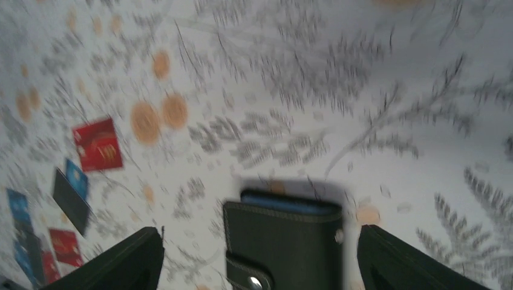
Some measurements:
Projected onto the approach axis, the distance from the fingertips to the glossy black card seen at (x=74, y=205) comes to 188 millimeters.
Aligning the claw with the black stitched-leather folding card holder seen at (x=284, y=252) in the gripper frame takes 13 millimeters right and 53 millimeters down.
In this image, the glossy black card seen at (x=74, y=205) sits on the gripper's left.
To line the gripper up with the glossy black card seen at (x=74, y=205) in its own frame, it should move 242 millimeters left and 137 millimeters down.
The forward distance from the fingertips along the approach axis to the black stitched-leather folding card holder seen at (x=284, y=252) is 43 millimeters.
